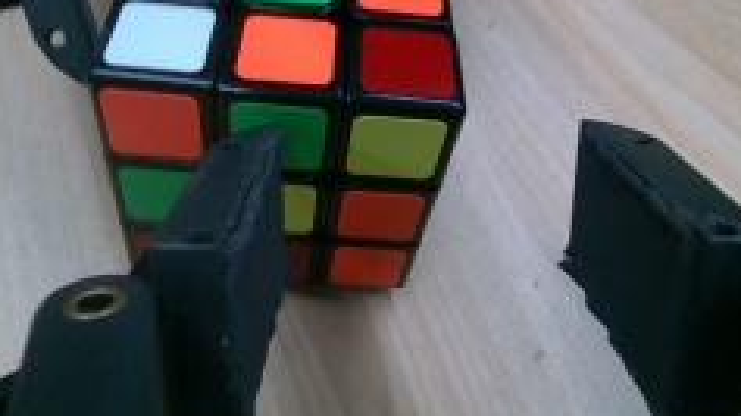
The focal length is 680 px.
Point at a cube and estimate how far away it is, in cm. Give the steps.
Pixel: (279, 23)
Edge pixels: (96, 67), (462, 107)
Apparent size = sqrt((462 - 96)^2 + (107 - 67)^2) = 368 px
Actual size: about 5.3 cm
Depth = focal length * actual size / apparent size = 680 * 5.3 / 368 = 9.8 cm
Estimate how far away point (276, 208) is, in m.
0.085
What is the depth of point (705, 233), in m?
0.070
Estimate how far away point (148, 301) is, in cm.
6.4
